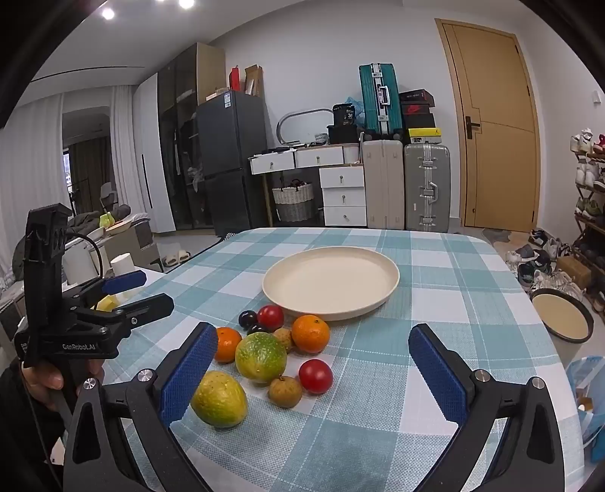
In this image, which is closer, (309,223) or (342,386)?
(342,386)

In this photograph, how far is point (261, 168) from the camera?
1.98 meters

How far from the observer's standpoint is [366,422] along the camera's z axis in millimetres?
154

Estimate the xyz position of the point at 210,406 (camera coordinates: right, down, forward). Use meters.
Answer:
(-0.076, 0.106, 0.134)

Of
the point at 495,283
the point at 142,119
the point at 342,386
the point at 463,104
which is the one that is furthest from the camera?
the point at 142,119

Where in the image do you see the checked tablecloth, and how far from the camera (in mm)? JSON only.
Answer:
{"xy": [434, 273], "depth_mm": 360}

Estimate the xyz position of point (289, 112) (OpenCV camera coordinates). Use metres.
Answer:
(-0.256, -1.553, 2.051)

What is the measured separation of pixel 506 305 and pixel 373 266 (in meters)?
0.23

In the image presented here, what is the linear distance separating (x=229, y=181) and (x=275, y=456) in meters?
2.28

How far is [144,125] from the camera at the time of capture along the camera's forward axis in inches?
90.34

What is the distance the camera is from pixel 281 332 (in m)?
0.23

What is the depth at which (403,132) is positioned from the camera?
1.80 metres

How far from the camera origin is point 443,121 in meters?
1.66

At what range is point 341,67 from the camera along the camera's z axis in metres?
1.69

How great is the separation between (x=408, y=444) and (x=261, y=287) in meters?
0.32

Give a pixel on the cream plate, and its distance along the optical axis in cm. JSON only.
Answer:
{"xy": [331, 280], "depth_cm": 37.1}

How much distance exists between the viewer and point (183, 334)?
0.28m

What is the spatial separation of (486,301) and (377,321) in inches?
6.74

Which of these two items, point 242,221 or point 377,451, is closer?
point 377,451
